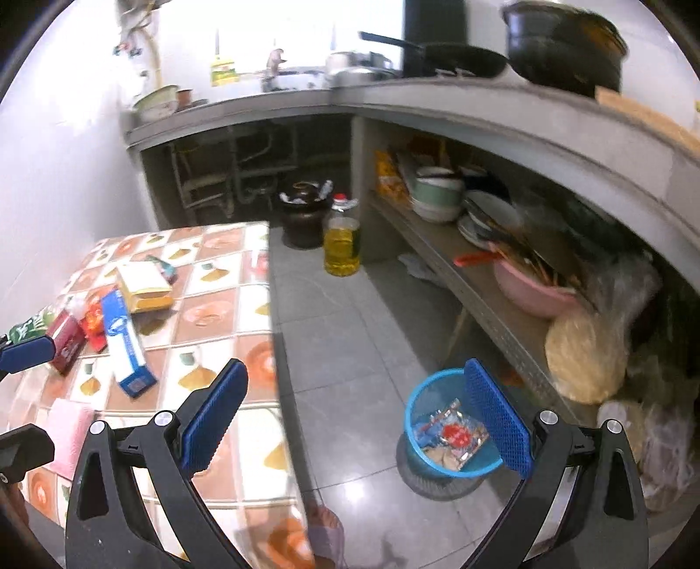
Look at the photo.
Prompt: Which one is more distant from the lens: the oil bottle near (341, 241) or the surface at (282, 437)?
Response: Looks like the oil bottle near (341, 241).

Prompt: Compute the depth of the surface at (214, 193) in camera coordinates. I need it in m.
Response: Somewhere near 1.388m.

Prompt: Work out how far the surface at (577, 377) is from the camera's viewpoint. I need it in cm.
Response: 32.3cm, roughly.

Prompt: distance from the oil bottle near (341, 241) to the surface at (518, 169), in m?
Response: My estimate is 0.753m.

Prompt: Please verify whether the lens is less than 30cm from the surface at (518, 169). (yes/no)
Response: No

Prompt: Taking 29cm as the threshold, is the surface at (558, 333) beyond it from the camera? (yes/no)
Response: Yes

